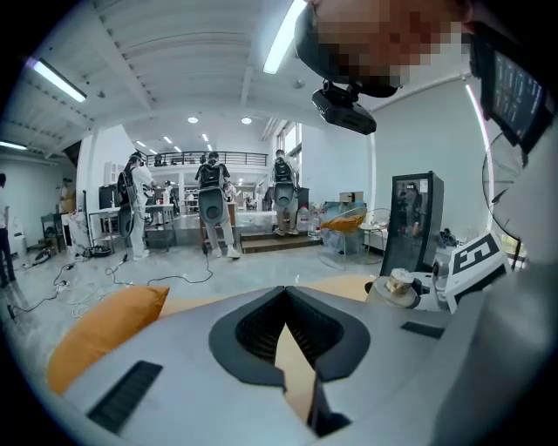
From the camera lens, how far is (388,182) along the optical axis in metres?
1.528

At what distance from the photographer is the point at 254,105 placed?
5.318ft

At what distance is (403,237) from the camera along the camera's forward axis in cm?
78.2

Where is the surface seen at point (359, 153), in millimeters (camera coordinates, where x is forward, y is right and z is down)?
(1776, 1257, -1109)

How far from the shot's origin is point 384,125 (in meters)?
1.332

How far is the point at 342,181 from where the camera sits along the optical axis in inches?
86.20

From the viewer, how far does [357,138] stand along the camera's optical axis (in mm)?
1738

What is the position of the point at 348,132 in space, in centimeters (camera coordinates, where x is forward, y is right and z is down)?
(187.1, 116.8, -156.8)

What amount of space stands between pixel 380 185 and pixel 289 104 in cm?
184.5

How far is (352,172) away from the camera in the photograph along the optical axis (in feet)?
6.435

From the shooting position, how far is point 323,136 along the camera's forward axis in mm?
2411

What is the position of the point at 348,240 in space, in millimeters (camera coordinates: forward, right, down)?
(1745, 960, 257)

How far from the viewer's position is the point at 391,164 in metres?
1.433
